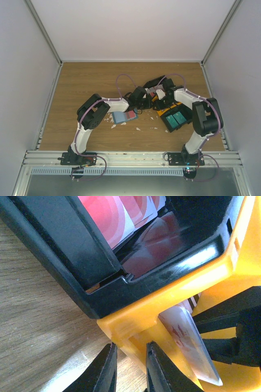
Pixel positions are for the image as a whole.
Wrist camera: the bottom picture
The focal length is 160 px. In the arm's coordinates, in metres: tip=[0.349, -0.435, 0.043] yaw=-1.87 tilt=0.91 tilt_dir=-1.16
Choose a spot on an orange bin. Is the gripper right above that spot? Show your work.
Orange bin: pixel (171, 297)
Where the gripper would land: (131, 353)
Error right in the picture ≈ -0.005 m (measured in the arm's xy plane; from this camera angle, the point appears right of the landing spot)
Error up in the picture ≈ 0.031 m
Picture right, in the arm's axes = (cos(yaw), sin(yaw)) = (cos(-1.87), sin(-1.87)) = (-0.295, -0.956)
Picture up, in the arm's axes = (-sin(yaw), cos(yaw)) = (0.956, -0.295)
Move = error right · picture right + error up · picture up = -0.005 · (-0.295, -0.956) + 0.031 · (0.956, -0.295) = (0.031, -0.004) m
New position = tip + move = (0.349, -0.435) + (0.031, -0.004) = (0.380, -0.439) m
Distance to move = √(0.031² + (-0.004)²) = 0.031 m
Lined up (within 0.02 m)? 0.031 ≥ 0.02, so no
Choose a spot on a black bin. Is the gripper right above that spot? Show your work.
Black bin: pixel (61, 249)
Where the gripper would land: (131, 353)
Error right in the picture ≈ -0.046 m
Error up in the picture ≈ 0.050 m
Picture right, in the arm's axes = (cos(yaw), sin(yaw)) = (cos(-1.87), sin(-1.87)) = (-0.295, -0.956)
Picture up, in the arm's axes = (-sin(yaw), cos(yaw)) = (0.956, -0.295)
Move = error right · picture right + error up · picture up = -0.046 · (-0.295, -0.956) + 0.050 · (0.956, -0.295) = (0.061, 0.029) m
New position = tip + move = (0.349, -0.435) + (0.061, 0.029) = (0.410, -0.406) m
Distance to move = √(0.061² + 0.029²) = 0.068 m
Lined up (within 0.02 m)? 0.068 ≥ 0.02, so no
